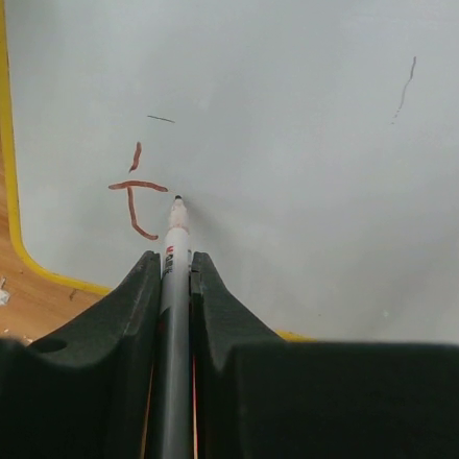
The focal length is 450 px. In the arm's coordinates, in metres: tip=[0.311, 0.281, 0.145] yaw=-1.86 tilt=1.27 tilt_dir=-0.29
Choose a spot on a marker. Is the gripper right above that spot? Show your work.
Marker: pixel (176, 271)
Where the gripper would land: (179, 265)
Offset right in the picture ≈ 0.000 m
Offset up in the picture ≈ -0.007 m
Picture right, in the arm's axes = (cos(yaw), sin(yaw)) = (cos(-1.86), sin(-1.86)) = (-0.285, -0.958)
Picture up, in the arm's axes = (-sin(yaw), cos(yaw)) = (0.958, -0.285)
Move = offset right × picture right + offset up × picture up = 0.000 × (-0.285, -0.958) + (-0.007) × (0.958, -0.285) = (-0.007, 0.002) m
Target = tip + move = (0.311, 0.281) + (-0.007, 0.002) = (0.304, 0.283) m
Length of the move = √((-0.007)² + 0.002²) = 0.007 m
Lined up (within 0.02 m)? 0.007 < 0.02, so yes
